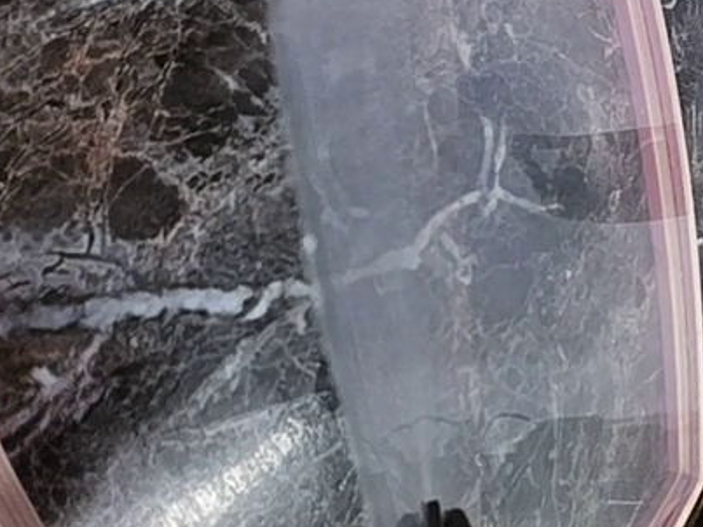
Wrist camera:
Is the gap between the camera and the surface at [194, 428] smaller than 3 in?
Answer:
nope
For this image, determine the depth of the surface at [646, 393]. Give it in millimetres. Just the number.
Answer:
282
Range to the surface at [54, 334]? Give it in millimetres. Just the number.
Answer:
103
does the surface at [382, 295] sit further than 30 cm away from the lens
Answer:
nope
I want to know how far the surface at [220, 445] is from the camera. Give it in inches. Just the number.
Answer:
5.0
